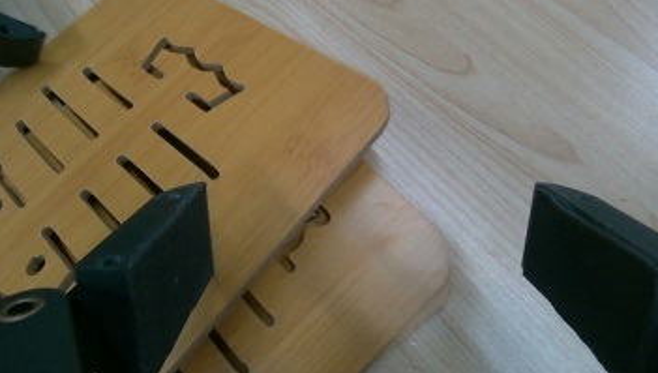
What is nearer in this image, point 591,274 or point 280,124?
point 591,274

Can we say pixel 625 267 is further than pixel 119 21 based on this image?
No

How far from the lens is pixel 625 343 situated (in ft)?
0.212

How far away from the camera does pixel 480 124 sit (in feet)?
0.485

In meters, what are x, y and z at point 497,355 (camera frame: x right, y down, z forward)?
(0.052, 0.052, 0.124)

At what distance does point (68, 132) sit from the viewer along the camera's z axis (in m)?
0.145

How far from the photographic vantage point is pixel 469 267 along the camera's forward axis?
0.132 metres

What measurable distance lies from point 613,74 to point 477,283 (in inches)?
3.87

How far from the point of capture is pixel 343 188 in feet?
0.440

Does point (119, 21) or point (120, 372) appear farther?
point (119, 21)

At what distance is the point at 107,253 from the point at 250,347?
0.068 metres

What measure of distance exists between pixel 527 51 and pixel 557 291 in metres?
0.111

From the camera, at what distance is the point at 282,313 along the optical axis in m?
0.122

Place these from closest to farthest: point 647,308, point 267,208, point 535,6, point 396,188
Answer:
1. point 647,308
2. point 267,208
3. point 396,188
4. point 535,6

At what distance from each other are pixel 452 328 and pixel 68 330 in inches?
4.15

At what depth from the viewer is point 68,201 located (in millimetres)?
124

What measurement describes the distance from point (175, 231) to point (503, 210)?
0.107 metres

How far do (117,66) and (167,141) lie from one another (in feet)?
0.153

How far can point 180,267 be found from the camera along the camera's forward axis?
0.076 metres

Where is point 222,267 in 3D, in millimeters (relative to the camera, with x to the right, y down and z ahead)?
(-27, 20, 102)

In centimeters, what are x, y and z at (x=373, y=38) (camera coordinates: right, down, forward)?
(1.8, -5.9, 16.2)

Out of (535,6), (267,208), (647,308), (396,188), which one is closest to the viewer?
(647,308)

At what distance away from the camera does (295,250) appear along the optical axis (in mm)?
128
